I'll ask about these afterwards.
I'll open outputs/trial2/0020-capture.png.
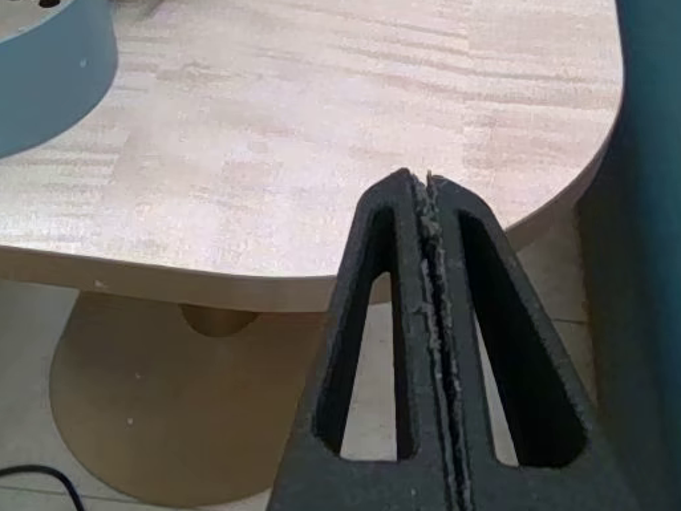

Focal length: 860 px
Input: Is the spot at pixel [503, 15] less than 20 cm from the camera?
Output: no
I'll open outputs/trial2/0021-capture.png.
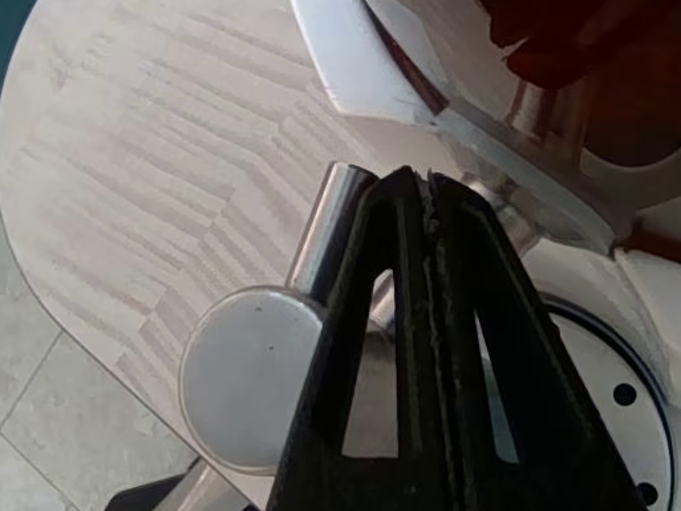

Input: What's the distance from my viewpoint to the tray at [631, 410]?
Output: 30.3 cm
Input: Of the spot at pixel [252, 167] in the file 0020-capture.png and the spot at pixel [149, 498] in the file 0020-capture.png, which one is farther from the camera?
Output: the spot at pixel [149, 498] in the file 0020-capture.png
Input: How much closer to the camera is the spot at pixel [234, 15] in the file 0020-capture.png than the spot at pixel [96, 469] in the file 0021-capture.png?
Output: 94.0 cm
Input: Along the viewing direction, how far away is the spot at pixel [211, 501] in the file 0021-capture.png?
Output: 98.7 cm
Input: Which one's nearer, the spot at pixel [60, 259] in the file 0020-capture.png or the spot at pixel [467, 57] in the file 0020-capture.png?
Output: the spot at pixel [60, 259] in the file 0020-capture.png
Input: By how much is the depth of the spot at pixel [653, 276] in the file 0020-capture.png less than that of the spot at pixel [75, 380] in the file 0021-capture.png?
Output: 63.6 cm
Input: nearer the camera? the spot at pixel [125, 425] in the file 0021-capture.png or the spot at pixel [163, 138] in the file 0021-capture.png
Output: the spot at pixel [163, 138] in the file 0021-capture.png
